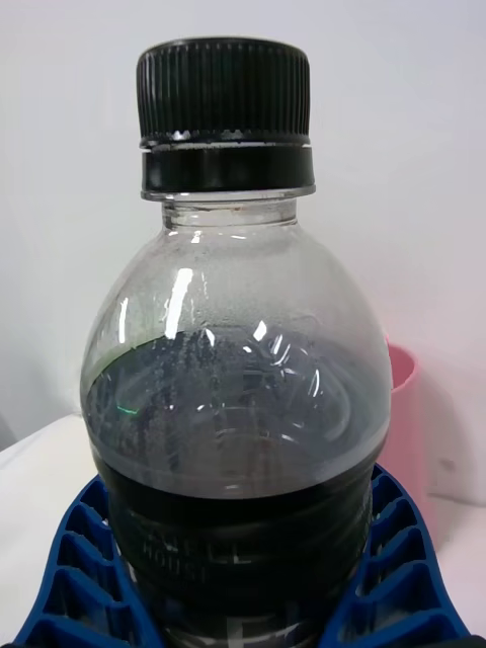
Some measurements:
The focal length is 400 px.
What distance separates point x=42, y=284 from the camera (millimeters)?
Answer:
927 millimeters
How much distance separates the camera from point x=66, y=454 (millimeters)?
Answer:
872 millimeters
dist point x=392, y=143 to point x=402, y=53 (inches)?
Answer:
3.0 inches
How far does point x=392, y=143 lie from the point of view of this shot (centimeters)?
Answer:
40.2 centimeters
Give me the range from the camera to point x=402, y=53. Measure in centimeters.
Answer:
36.9 centimeters
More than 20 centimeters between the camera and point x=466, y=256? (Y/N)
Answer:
Y
